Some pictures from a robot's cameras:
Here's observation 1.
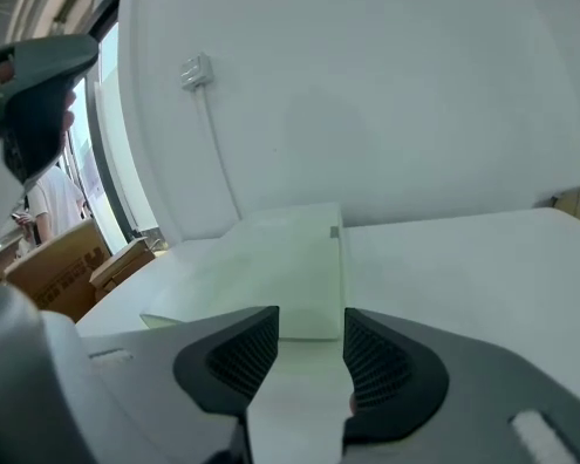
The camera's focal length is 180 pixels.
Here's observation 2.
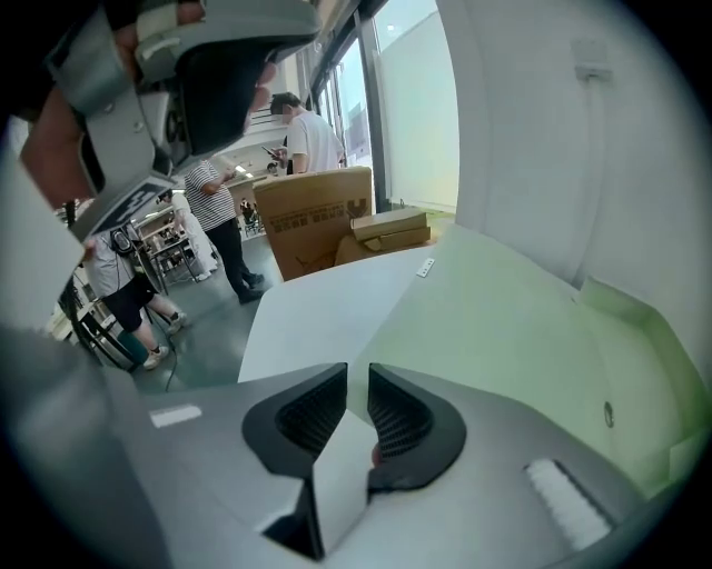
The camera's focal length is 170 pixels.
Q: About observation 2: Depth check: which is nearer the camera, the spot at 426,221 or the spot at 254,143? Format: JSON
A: {"answer": "spot at 426,221"}
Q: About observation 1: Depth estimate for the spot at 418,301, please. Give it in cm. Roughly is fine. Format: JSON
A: {"answer_cm": 19}
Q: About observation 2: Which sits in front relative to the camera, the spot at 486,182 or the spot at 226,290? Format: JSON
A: {"answer": "spot at 486,182"}
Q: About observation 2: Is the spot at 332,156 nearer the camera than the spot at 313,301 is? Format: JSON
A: {"answer": false}
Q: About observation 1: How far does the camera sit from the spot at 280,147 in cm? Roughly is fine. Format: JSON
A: {"answer_cm": 43}
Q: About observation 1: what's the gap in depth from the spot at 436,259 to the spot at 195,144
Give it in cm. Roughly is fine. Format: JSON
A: {"answer_cm": 24}
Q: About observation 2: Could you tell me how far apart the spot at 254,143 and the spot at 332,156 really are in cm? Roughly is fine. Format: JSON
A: {"answer_cm": 412}
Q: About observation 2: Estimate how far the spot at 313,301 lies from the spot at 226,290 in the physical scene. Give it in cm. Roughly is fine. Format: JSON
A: {"answer_cm": 224}
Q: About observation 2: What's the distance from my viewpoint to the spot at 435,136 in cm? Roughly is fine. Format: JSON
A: {"answer_cm": 71}
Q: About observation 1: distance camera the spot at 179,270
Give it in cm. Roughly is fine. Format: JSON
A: {"answer_cm": 46}
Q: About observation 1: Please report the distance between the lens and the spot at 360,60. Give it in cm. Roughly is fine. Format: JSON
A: {"answer_cm": 28}
